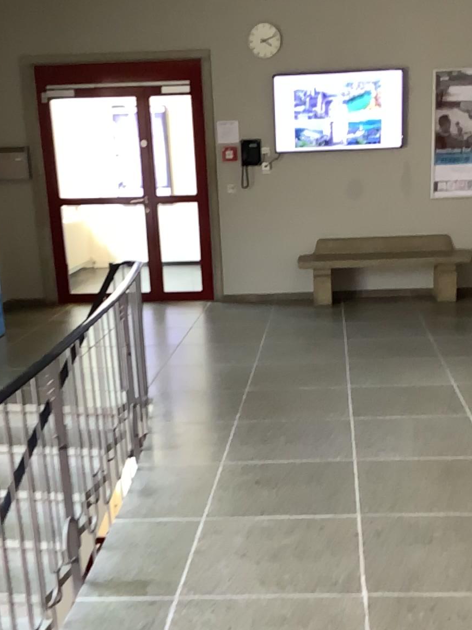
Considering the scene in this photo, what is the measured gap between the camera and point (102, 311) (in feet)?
13.4

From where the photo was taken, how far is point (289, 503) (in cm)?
389

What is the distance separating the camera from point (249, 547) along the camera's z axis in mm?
3472

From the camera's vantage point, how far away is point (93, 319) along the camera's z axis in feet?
13.0

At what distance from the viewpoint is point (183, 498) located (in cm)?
399

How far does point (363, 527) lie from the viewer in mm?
3589

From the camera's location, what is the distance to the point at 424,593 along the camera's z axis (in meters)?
3.02

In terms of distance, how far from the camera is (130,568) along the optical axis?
3358 mm

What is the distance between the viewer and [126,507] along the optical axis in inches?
155
